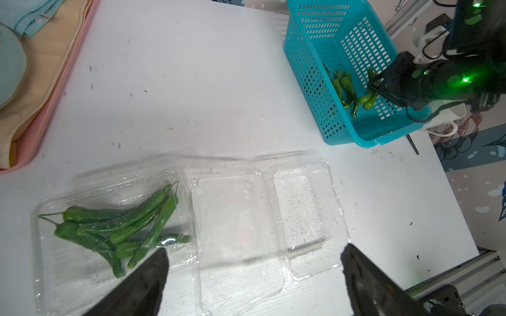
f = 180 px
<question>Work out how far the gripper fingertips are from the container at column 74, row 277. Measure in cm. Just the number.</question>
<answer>30.3</answer>
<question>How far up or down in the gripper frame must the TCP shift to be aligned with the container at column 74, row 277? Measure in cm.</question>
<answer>16.1 down</answer>
